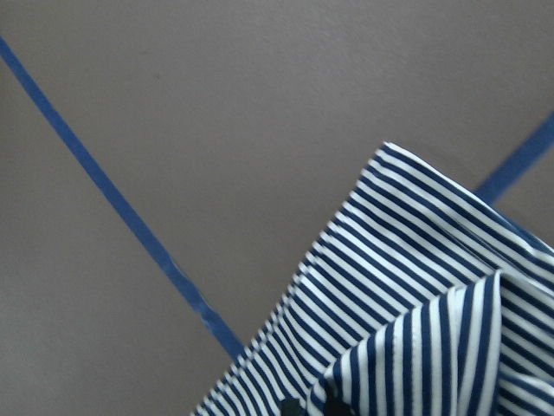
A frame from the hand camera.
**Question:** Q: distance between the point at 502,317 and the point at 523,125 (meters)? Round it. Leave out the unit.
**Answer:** 0.09

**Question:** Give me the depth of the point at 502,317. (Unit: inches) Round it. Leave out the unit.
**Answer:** 7

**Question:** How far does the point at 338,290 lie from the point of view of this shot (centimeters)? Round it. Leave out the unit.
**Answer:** 19

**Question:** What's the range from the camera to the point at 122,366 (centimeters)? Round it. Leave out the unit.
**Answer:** 24

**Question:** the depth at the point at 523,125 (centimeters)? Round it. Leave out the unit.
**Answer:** 18

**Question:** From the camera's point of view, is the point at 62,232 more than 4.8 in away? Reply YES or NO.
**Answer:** YES

